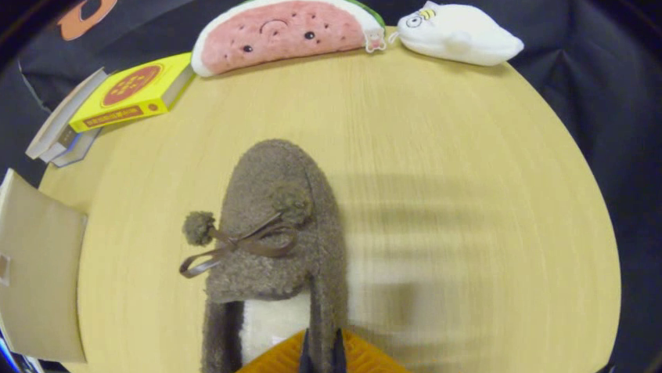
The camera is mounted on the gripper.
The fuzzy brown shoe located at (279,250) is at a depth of 13 cm.
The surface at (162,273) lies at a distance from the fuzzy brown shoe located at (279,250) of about 15 cm.
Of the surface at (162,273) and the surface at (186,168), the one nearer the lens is the surface at (162,273).
